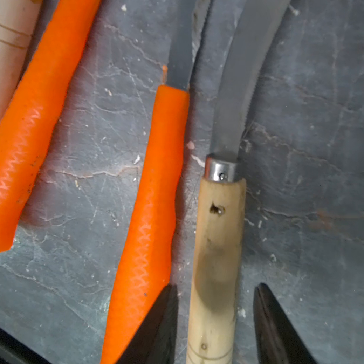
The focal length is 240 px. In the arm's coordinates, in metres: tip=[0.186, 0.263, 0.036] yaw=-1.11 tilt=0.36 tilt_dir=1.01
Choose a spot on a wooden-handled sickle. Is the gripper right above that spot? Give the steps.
Wooden-handled sickle: pixel (218, 216)
Where the gripper would land: (221, 283)
Offset right in the picture: about -0.001 m
Offset up in the picture: about 0.030 m
Picture right, in the arm's axes = (cos(yaw), sin(yaw)) = (cos(-1.11), sin(-1.11)) = (0.445, -0.896)
Picture up, in the arm's axes = (-sin(yaw), cos(yaw)) = (0.896, 0.445)
Move = offset right * picture right + offset up * picture up = -0.001 * (0.445, -0.896) + 0.030 * (0.896, 0.445) = (0.026, 0.014) m
Target = tip + move = (0.186, 0.263) + (0.026, 0.014) = (0.212, 0.277) m
Distance to move = sqrt(0.026^2 + 0.014^2) = 0.030 m
Lined up (within 0.02 m)? 0.030 >= 0.02, so no
